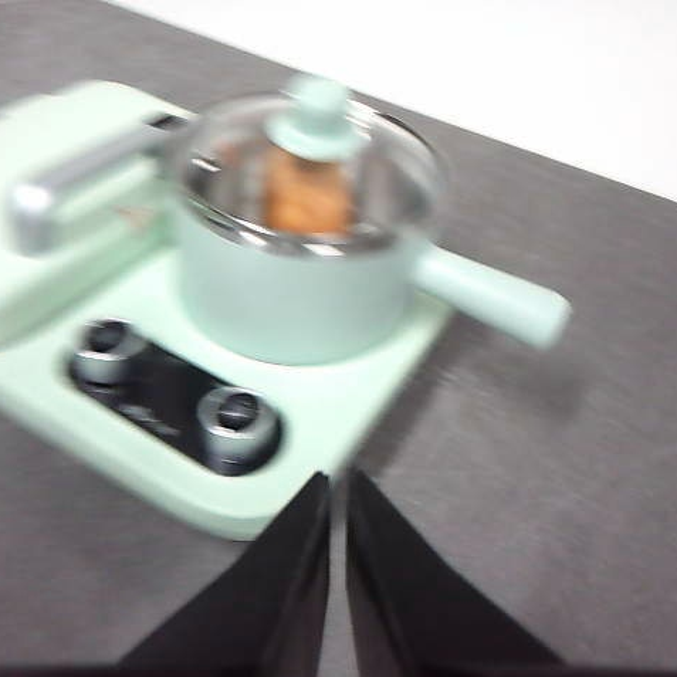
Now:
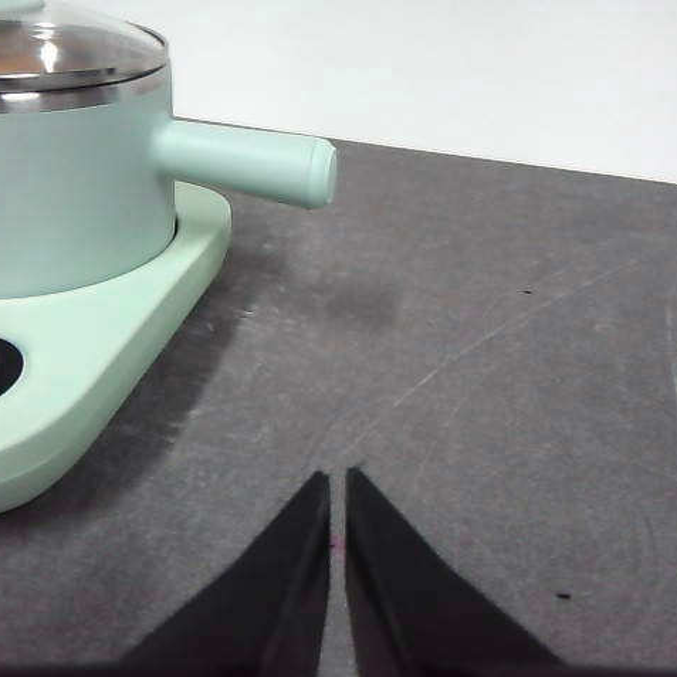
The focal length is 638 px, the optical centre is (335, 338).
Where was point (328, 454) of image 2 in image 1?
[490, 544]
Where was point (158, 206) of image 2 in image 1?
[400, 303]
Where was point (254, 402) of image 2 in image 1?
[438, 473]
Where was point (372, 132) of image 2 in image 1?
[610, 166]
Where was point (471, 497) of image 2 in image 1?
[601, 622]
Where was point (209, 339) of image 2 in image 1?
[410, 397]
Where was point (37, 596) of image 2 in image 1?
hidden
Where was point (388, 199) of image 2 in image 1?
[605, 258]
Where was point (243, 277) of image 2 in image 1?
[450, 333]
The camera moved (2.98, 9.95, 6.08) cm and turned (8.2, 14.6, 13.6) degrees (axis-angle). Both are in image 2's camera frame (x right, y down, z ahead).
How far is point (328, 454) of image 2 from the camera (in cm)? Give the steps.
In image 1: (490, 544)
Lens distortion: small
With the camera's turn undone = (490, 544) rotated by (-8.2, -14.6, -13.6) degrees = (385, 615)
Shift in y = 615 - 454 = 161 px
Pixels from centre = 615 - 338 = 277 px
Depth = (focal length × move down - pixels from centre × move ahead) / shift = (638 × 9.95 - 277 × 6.08) / 161 = (6348.1 - 1684.16) / 161 = 4663.94 / 161 = 29.0 cm
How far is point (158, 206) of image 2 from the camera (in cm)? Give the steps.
In image 1: (400, 303)
Lens distortion: small
With the camera's turn undone = (400, 303) rotated by (-8.2, -14.6, -13.6) degrees = (238, 399)
Shift in y = 399 - 206 = 193 px
Pixels from centre = 399 - 338 = 61 px
Depth = (focal length × move down - pixels from centre × move ahead) / shift = (638 × 9.95 - 61 × 6.08) / 193 = (6348.1 - 370.88) / 193 = 5977.22 / 193 = 31.0 cm
